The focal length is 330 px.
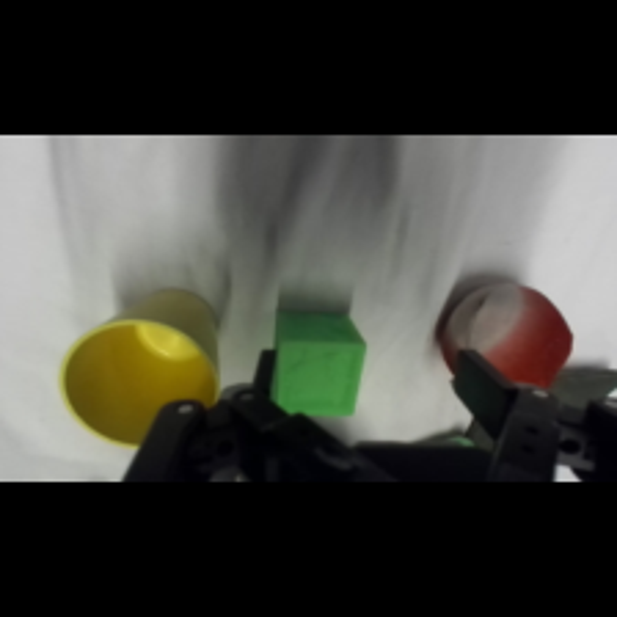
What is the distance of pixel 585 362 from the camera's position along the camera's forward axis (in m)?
0.299

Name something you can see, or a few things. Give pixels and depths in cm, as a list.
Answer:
- small mustard-yellow plastic cup (136, 381): 22.5 cm
- green cube (318, 362): 21.4 cm

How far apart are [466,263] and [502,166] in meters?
0.069

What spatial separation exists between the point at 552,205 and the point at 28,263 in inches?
14.41

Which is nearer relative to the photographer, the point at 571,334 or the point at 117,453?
the point at 571,334

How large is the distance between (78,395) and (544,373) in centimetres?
28.0

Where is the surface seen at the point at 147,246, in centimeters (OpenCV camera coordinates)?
(-10.9, -4.4, 22.3)

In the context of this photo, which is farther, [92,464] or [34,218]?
[92,464]

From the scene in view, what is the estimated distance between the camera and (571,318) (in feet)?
0.923

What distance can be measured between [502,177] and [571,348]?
127mm

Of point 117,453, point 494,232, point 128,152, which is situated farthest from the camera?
point 117,453

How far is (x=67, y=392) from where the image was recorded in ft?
0.573

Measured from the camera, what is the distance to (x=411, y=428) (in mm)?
308

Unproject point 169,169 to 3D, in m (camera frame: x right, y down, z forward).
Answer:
(-0.088, -0.090, 0.208)

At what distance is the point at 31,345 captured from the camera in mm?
239

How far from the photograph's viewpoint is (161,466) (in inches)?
3.10

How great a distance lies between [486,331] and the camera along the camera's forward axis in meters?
0.218

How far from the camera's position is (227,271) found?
0.235 m
